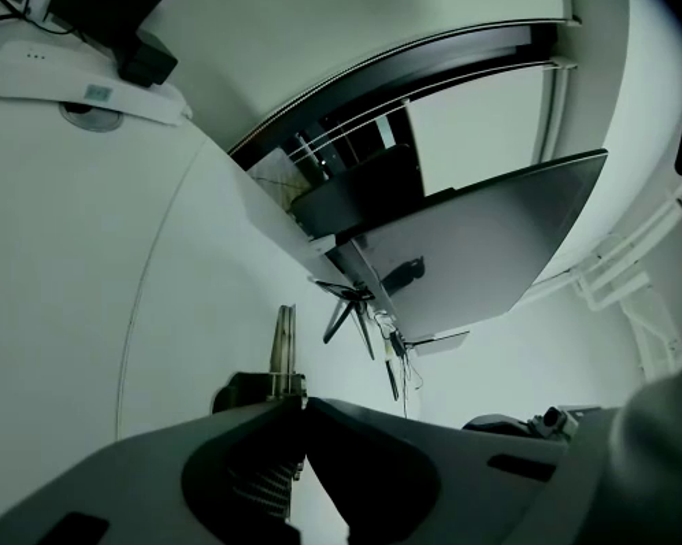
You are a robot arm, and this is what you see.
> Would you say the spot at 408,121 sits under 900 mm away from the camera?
yes
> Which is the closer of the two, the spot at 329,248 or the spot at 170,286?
the spot at 170,286
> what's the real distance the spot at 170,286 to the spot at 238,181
213 mm
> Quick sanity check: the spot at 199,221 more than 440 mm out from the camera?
no
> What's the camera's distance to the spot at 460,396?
1731 mm
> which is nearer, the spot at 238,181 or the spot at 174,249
the spot at 174,249
